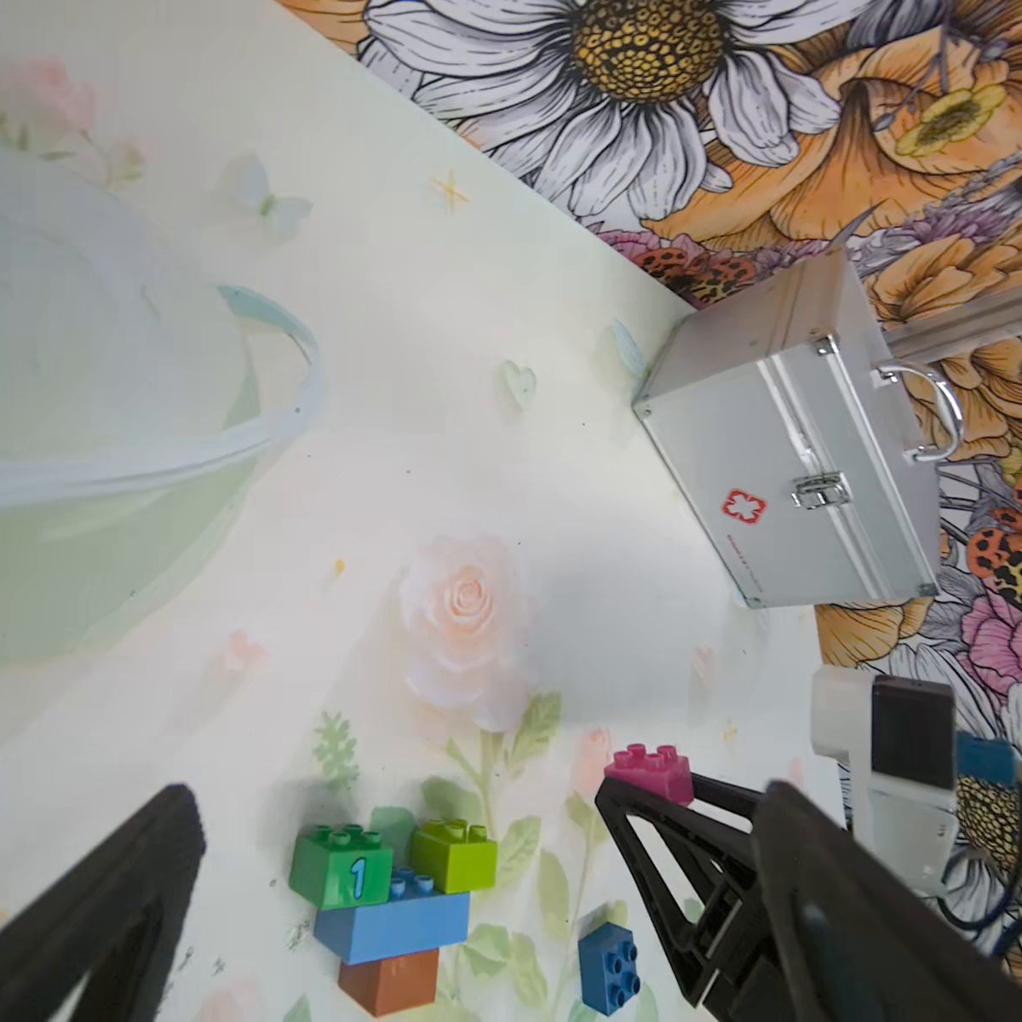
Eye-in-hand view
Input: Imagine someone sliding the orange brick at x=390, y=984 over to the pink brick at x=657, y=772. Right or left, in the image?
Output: right
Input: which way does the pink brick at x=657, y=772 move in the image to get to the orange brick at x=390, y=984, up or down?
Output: down
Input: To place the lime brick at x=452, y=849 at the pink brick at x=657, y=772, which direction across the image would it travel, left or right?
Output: right
